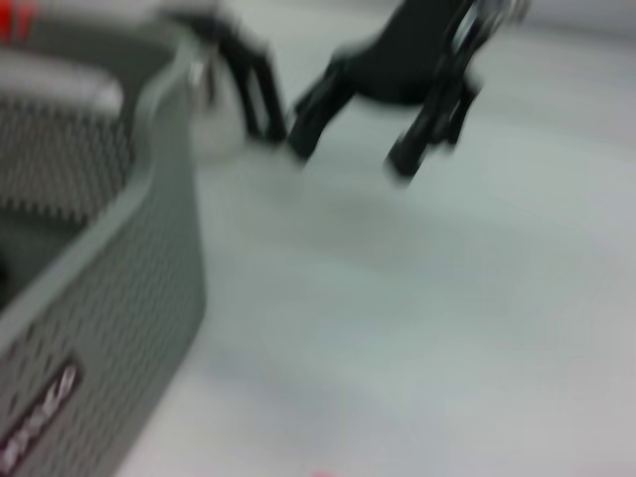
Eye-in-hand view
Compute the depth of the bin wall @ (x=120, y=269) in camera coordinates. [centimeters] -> Close to 27.1 centimeters.
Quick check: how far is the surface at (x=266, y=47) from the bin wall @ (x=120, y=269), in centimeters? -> Around 52.9 centimeters, point to point.
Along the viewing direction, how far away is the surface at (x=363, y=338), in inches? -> The surface at (x=363, y=338) sits about 15.7 inches away.
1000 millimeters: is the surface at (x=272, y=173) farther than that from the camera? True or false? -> false
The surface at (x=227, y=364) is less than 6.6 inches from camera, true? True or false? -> false
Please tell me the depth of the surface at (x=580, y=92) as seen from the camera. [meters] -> It's 0.660 meters away.
